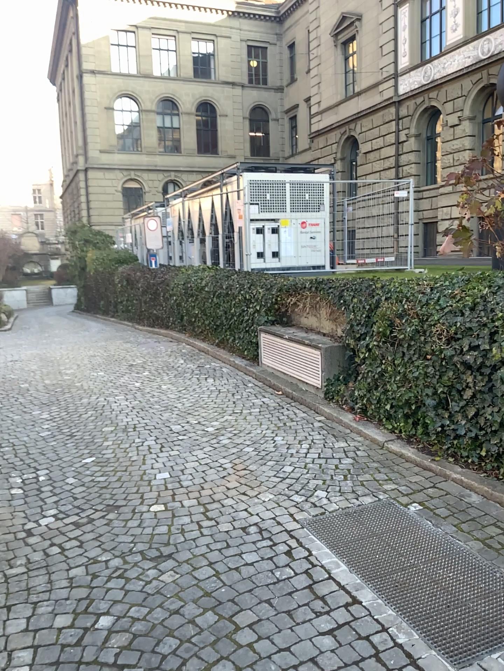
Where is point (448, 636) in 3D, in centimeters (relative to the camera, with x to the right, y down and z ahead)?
(81, 127, 230)

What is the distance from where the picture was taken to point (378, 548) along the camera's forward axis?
2.99 m

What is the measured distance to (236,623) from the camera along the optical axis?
2.45 meters

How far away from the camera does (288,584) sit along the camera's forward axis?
2.71m

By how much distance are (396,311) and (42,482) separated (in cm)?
301

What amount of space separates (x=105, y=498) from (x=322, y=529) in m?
1.50

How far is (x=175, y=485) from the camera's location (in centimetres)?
393

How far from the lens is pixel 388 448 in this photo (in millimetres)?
4398

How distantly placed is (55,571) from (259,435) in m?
2.27

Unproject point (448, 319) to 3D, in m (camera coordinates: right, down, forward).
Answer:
(1.43, -0.06, 4.04)

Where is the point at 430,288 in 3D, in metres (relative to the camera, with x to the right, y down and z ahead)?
(1.41, -0.31, 4.38)

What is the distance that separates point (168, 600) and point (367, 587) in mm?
944

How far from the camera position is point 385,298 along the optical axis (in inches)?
189

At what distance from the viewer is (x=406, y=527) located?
3.18m

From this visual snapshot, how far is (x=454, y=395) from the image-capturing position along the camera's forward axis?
397 cm

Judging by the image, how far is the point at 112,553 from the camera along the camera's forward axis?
3066mm

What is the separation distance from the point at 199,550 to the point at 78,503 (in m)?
1.07
